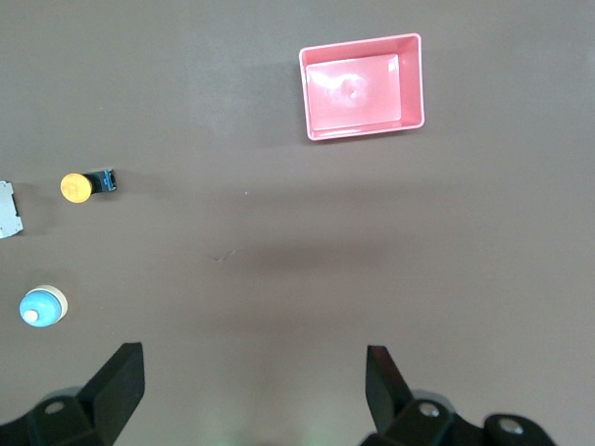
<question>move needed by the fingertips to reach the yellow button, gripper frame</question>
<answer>Left by 252 millimeters; up by 62 millimeters; forward by 330 millimeters.</answer>
